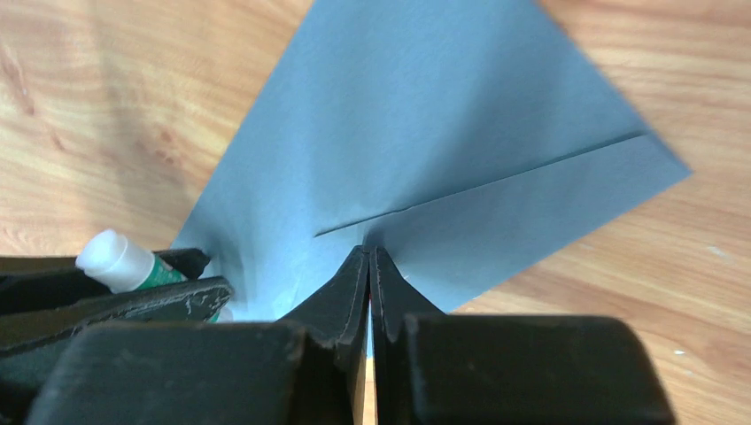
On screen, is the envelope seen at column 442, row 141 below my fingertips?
No

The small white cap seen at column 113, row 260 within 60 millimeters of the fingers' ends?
No

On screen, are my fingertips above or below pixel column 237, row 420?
Above

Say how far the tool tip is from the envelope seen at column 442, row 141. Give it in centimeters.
5.6 centimeters

